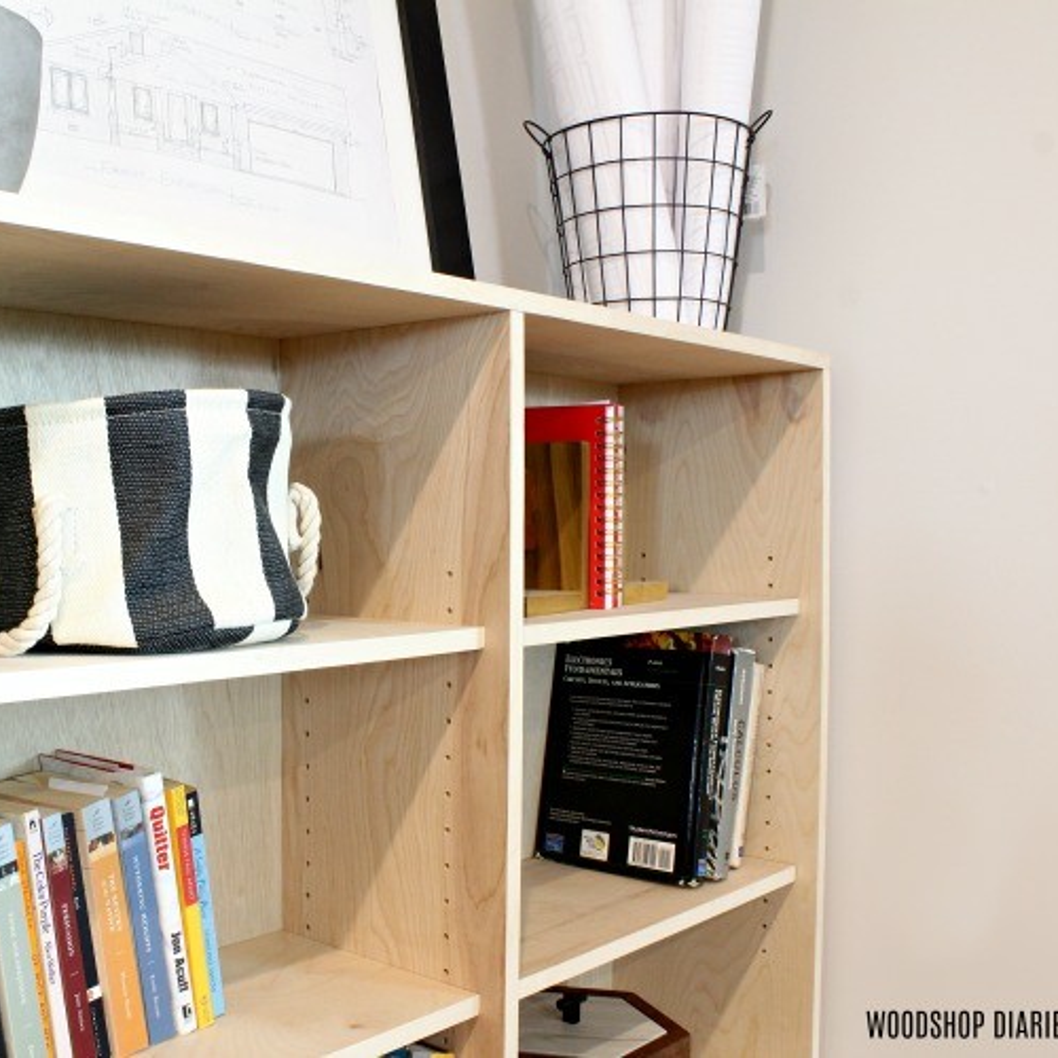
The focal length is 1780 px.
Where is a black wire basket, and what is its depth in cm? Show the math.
Pixel: (650, 210)
Endpoints: (612, 117), (699, 324)
Apparent span = √((699 − 612)² + (324 − 117)²) = 225 px
Real span ≈ 26.9 cm
Depth = focal length × real span / apparent span = 1780 × 26.9 / 225 = 212.8 cm
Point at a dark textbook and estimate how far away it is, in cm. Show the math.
Pixel: (633, 758)
Endpoints: (616, 872), (648, 646)
Apparent span = √((648 − 616)² + (872 − 646)²) = 228 px
Real span ≈ 28.3 cm
Depth = focal length × real span / apparent span = 1780 × 28.3 / 228 = 220.9 cm
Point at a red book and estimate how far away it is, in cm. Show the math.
Pixel: (595, 491)
Endpoints: (578, 405), (614, 606)
Apparent span = √((614 − 578)² + (606 − 405)²) = 204 px
Real span ≈ 23.0 cm
Depth = focal length × real span / apparent span = 1780 × 23.0 / 204 = 200.7 cm
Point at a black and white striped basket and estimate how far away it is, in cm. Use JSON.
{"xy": [128, 525], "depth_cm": 150.1}
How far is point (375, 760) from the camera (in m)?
1.847
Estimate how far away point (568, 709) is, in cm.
228.5
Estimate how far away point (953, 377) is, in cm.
215.9
